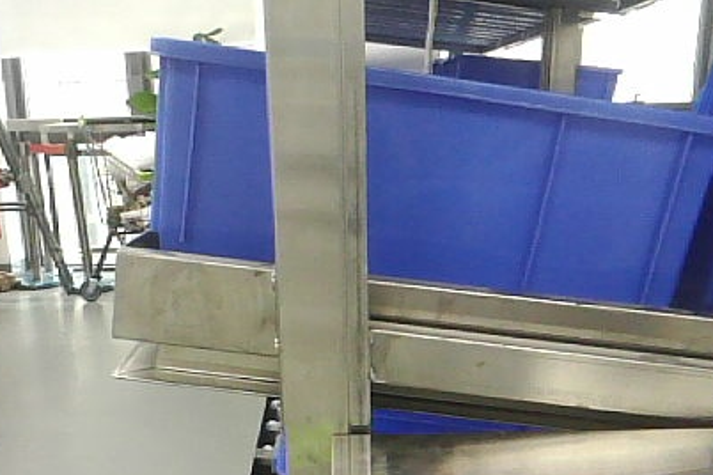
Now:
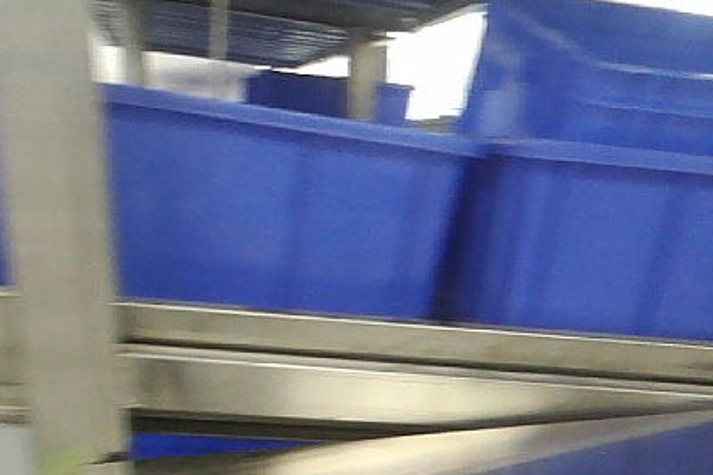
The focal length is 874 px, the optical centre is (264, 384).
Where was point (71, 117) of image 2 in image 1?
[341, 98]
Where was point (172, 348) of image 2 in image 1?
[417, 327]
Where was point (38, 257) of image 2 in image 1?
[297, 234]
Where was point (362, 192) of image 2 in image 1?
[613, 174]
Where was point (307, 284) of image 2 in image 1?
[547, 269]
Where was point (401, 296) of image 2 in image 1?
[650, 285]
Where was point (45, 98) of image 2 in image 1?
[318, 79]
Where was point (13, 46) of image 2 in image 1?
[293, 29]
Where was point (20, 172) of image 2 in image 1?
[288, 151]
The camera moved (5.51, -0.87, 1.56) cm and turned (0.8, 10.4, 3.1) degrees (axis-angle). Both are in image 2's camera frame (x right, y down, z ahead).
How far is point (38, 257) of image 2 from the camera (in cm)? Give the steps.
Match in image 1: (297, 234)
Lens distortion: small
Corrected for the turn = (297, 234) rotated by (-0.8, -10.4, -3.1) degrees = (130, 248)
Parallax in x = 130 - 38 = 92 px
Pixels from centre = 130 - 264 = -134 px
Depth = (focal length * move right - pixels from centre * move ahead) / parallax = (874 * 5.51 - (-134) * 1.56) / 92 = (4815.74 - (-209.04)) / 92 = 5024.78 / 92 = 54.6 cm
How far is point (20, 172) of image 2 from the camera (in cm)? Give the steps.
Match in image 1: (288, 151)
Lens distortion: small
Corrected for the turn = (288, 151) rotated by (-0.8, -10.4, -3.1) degrees = (116, 165)
Parallax in x = 116 - 20 = 96 px
Pixels from centre = 116 - 264 = -148 px
Depth = (focal length * move right - pixels from centre * move ahead) / parallax = (874 * 5.51 - (-148) * 1.56) / 96 = (4815.74 - (-230.88)) / 96 = 5046.62 / 96 = 52.6 cm
